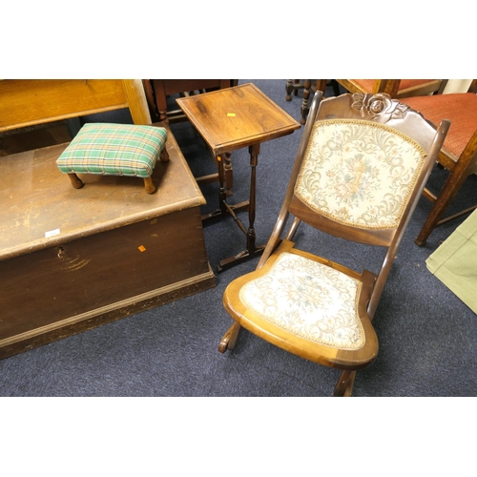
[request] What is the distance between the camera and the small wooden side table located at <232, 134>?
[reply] 4 feet.
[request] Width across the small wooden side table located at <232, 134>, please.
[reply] 1 foot.
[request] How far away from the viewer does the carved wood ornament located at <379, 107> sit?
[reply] 4 feet.
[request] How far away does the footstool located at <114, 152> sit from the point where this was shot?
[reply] 4 feet.
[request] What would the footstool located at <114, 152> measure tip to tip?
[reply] 1 foot.
